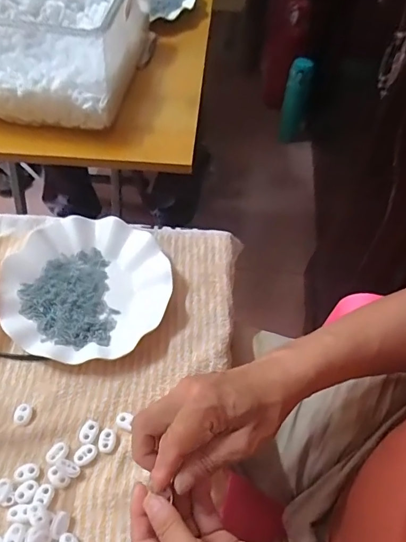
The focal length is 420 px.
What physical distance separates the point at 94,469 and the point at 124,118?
535 mm

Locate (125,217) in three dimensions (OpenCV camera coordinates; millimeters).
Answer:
(-246, -146, 1366)

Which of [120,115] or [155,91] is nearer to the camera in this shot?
[120,115]

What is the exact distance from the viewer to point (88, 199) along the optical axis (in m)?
1.290

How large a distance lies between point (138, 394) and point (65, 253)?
0.634 feet

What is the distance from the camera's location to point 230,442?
0.296 m

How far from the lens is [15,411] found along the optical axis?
37.4 centimetres

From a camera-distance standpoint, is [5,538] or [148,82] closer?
[5,538]

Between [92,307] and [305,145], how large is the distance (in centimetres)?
125.9

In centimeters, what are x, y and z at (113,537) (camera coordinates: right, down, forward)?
(-7.7, 22.7, 31.4)

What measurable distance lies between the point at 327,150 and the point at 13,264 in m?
1.371

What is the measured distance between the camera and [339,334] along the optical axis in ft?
1.193

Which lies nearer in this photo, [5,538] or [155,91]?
[5,538]

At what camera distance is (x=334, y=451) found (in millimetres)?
434

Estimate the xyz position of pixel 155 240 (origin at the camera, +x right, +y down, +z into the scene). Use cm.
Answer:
(-5.6, -2.8, 49.4)

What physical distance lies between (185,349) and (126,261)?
0.128m

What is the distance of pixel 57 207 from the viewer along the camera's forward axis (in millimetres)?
1105

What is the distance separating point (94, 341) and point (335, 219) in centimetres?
133.8

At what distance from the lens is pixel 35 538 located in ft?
0.980

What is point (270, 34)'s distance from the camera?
1.702 metres

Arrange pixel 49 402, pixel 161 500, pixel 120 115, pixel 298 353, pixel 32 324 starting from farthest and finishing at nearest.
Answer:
1. pixel 120 115
2. pixel 32 324
3. pixel 49 402
4. pixel 298 353
5. pixel 161 500

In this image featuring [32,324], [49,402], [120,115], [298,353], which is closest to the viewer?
[298,353]

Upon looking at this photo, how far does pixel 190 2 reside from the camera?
35.18 inches
